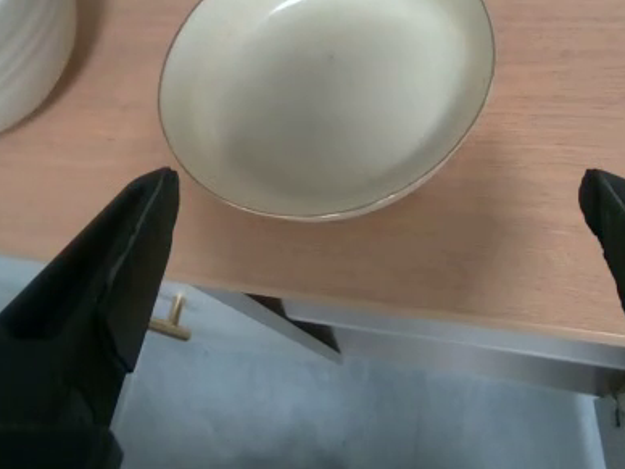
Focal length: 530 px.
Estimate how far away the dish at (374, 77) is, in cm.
23.5
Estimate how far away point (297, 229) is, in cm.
22.5
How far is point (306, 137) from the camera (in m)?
0.239
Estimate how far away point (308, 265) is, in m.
0.218
